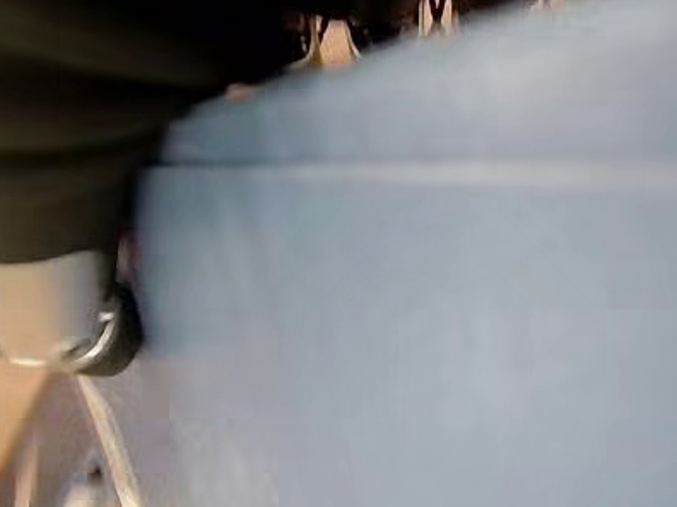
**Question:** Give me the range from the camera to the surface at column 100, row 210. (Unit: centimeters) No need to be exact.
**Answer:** From the lens, the surface at column 100, row 210 is about 9 centimeters away.

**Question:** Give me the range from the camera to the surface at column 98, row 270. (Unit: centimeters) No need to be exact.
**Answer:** From the lens, the surface at column 98, row 270 is about 10 centimeters away.

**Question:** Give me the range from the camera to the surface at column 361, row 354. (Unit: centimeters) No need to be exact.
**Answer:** From the lens, the surface at column 361, row 354 is about 7 centimeters away.

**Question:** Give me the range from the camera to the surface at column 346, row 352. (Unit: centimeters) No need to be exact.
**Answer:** From the lens, the surface at column 346, row 352 is about 7 centimeters away.

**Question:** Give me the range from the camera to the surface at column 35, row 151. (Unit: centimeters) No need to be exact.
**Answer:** From the lens, the surface at column 35, row 151 is about 7 centimeters away.

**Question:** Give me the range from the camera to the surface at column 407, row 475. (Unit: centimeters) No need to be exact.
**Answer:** From the lens, the surface at column 407, row 475 is about 7 centimeters away.

